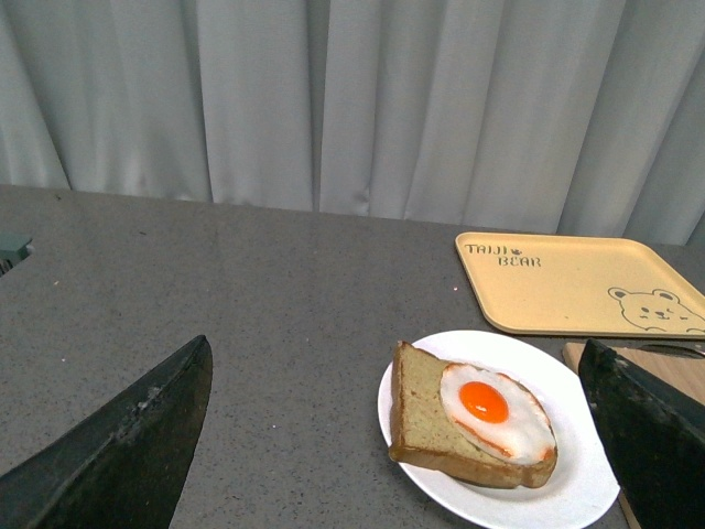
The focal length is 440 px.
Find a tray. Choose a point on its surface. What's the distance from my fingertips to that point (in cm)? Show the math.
Where the fingertips would meet: pixel (396, 350), depth ~ 10.2 cm
Tray: pixel (537, 283), depth ~ 60.7 cm
Ahead = object depth - fingertip depth = 60.7 - 10.2 = 50.5 cm
Right of the fingertips ~ 24.6 cm
Down from the fingertips ~ 0.0 cm
Distance = sqrt(ahead**2 + right**2 + down**2) = sqrt(50.5**2 + 24.6**2 + 0.0**2) = 56.2 cm
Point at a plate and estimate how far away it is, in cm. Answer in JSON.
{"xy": [522, 507], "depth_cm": 32.0}
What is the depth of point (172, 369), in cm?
8.3
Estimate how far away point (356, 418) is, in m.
0.398
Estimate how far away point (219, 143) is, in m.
0.706
